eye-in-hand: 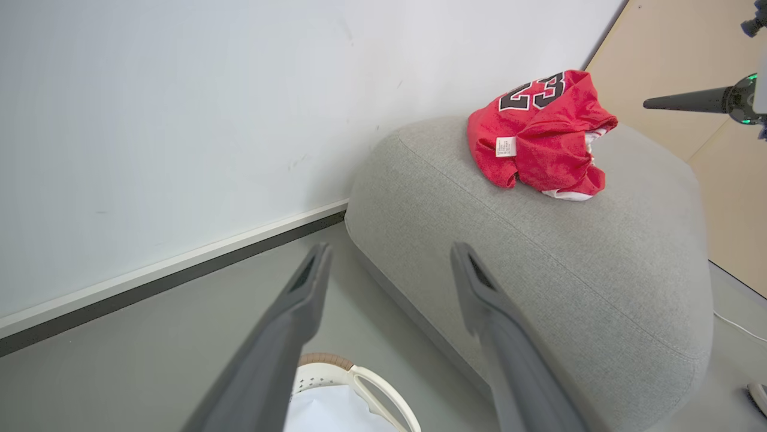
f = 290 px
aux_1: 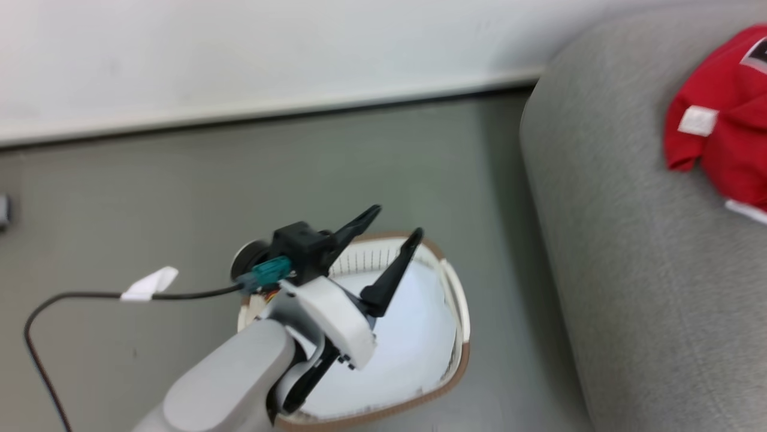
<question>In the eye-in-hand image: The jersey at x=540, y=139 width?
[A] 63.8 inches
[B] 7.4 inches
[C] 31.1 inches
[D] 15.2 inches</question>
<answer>B</answer>
